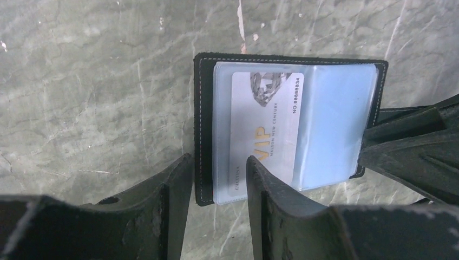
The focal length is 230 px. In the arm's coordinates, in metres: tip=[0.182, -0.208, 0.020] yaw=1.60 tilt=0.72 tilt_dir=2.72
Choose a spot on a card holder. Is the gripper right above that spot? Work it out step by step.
Card holder: at (206, 59)
Going straight down, the gripper lands at: (215, 154)
Error right in the image ≈ -0.005 m
Error up in the image ≈ 0.060 m
Image right, in the arm's axes = (cos(yaw), sin(yaw)) = (cos(1.60), sin(1.60)) = (-0.029, 1.000)
Image up, in the arm's axes = (-sin(yaw), cos(yaw)) = (-1.000, -0.029)
Move = error right × image right + error up × image up = -0.005 × (-0.029, 1.000) + 0.060 × (-1.000, -0.029) = (-0.060, -0.007) m
New position = tip + move = (0.182, -0.208) + (-0.060, -0.007) = (0.122, -0.215) m
Length of the move = √((-0.060)² + (-0.007)²) = 0.060 m
Lined up (within 0.02 m)? 0.060 ≥ 0.02, so no
